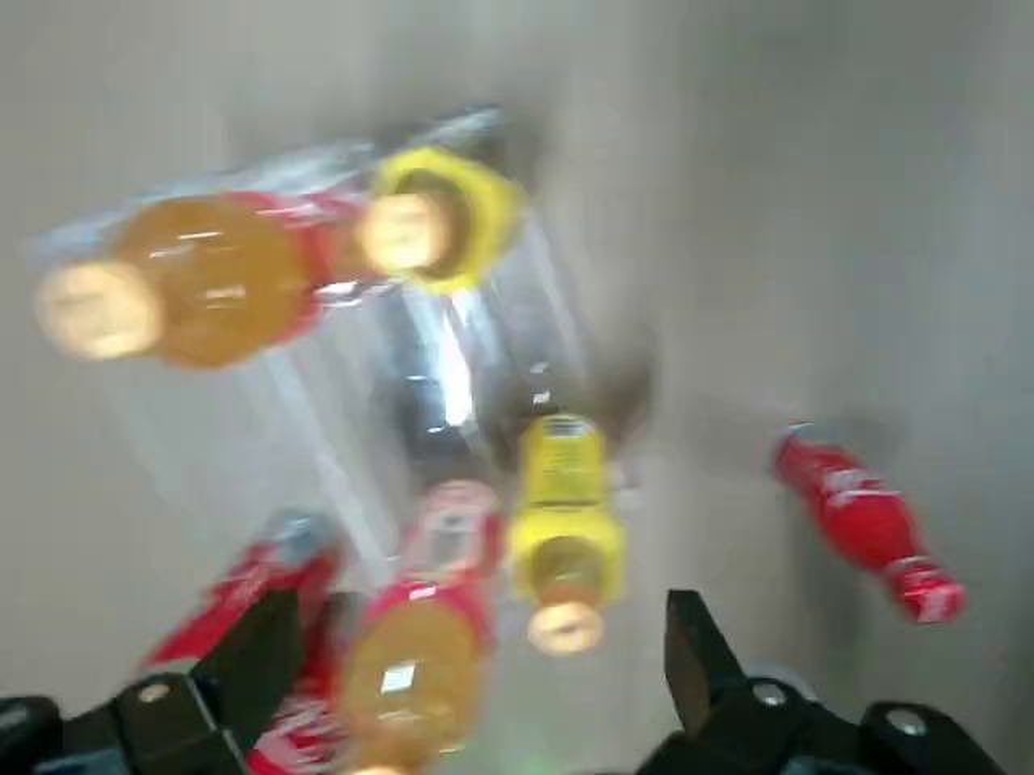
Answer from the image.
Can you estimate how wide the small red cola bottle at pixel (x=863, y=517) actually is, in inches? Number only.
2.0
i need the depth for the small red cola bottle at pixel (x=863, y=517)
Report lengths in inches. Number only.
14.6
